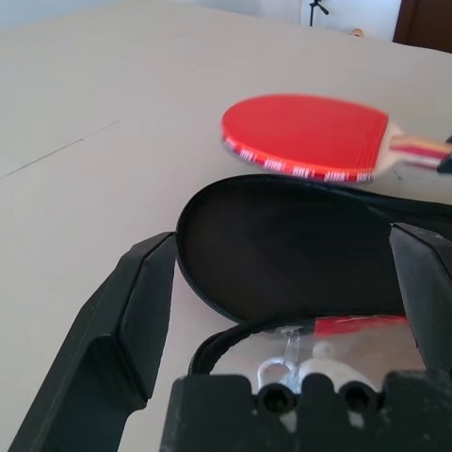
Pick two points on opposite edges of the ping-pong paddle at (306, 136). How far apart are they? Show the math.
Physical span ≈ 20.6 cm
Edges: (222, 124), (445, 156)
Apparent span = √((445 - 222)² + (156 - 124)²) = 225 px
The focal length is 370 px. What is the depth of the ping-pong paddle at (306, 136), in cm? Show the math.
Depth = focal length · physical span / apparent span = 370 · 20.6 / 225 = 33.9 cm
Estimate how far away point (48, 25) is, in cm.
79.7
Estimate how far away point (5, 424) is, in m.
0.217
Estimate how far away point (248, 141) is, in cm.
34.5
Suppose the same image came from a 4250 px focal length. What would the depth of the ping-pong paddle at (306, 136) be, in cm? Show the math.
Depth = focal length · physical span / apparent span = 4250 · 20.6 / 225 = 389.1 cm
